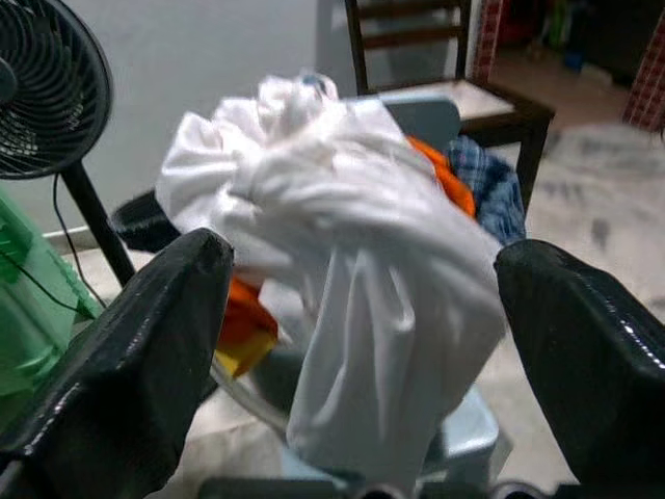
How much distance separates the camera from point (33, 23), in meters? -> 0.528 meters.
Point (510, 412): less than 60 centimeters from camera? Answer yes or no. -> no
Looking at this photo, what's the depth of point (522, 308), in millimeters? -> Point (522, 308) sits about 92 millimeters away.
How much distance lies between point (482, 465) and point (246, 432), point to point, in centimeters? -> Somewhere around 50.1 centimeters.
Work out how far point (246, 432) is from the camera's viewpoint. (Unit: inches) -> Its depth is about 35.4 inches.
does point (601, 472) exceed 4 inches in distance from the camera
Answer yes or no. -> no
